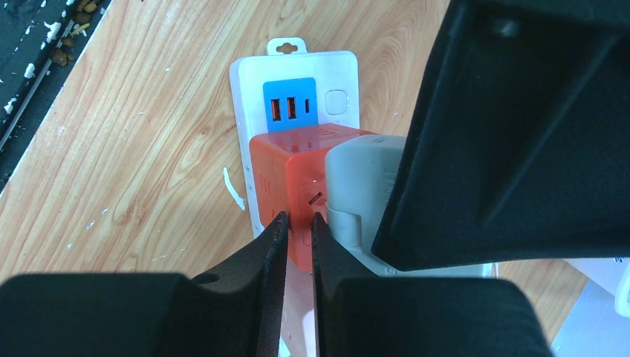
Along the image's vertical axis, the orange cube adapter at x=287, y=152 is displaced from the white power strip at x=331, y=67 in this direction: down.
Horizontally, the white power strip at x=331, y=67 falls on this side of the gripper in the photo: right
